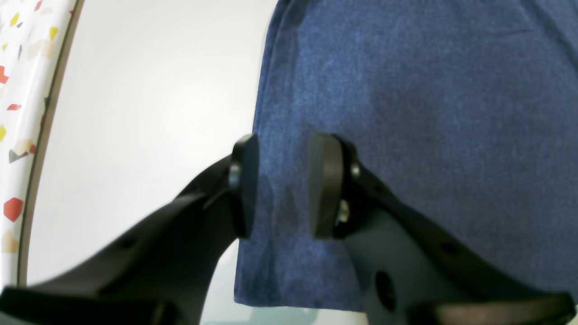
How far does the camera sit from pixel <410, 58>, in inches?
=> 7.2in
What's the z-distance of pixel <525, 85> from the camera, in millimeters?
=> 185mm
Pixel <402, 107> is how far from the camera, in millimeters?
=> 179mm
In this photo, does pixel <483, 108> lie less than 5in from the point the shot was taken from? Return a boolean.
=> False
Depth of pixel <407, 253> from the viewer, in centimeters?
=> 6.6cm
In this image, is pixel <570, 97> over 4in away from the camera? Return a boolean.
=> True
